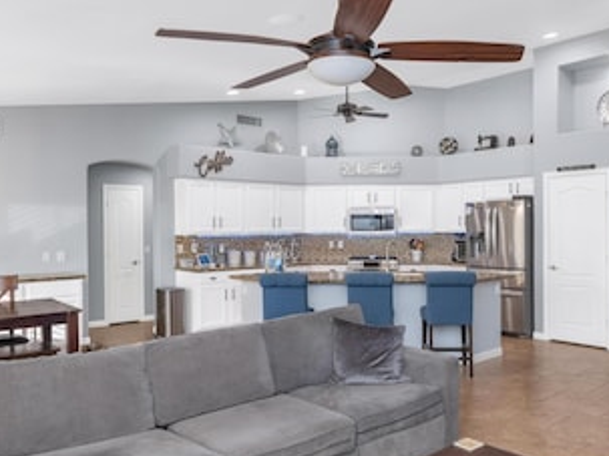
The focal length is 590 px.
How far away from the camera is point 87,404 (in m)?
2.76

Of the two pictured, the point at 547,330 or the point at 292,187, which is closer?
the point at 547,330

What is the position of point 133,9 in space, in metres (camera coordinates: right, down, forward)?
(-1.31, -1.69, 4.79)

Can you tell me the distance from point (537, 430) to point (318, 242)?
18.3ft

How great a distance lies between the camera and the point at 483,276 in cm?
579

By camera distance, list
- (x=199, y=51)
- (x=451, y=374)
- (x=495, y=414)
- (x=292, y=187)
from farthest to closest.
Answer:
(x=292, y=187), (x=199, y=51), (x=495, y=414), (x=451, y=374)

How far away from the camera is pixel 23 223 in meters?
8.05

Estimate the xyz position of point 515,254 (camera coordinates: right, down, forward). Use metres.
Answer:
(2.68, 0.34, 7.32)

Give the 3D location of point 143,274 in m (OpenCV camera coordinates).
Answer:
(-2.53, 0.75, 9.64)

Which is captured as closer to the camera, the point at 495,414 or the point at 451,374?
the point at 451,374

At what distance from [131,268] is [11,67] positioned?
4072mm

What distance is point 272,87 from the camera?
26.8ft

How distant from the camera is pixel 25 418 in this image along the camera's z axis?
8.53 feet

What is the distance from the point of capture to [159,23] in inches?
202

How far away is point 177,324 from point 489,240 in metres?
4.21

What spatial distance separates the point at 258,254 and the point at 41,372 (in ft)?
20.1

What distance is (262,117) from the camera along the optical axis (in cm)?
933

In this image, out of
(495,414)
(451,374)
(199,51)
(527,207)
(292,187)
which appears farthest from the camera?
(292,187)

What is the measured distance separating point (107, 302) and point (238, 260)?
2224mm

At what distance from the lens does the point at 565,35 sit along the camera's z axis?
6547 mm

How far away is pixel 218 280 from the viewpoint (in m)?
7.66

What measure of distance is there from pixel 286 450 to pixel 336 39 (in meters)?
2.11

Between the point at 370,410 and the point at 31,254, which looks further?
the point at 31,254
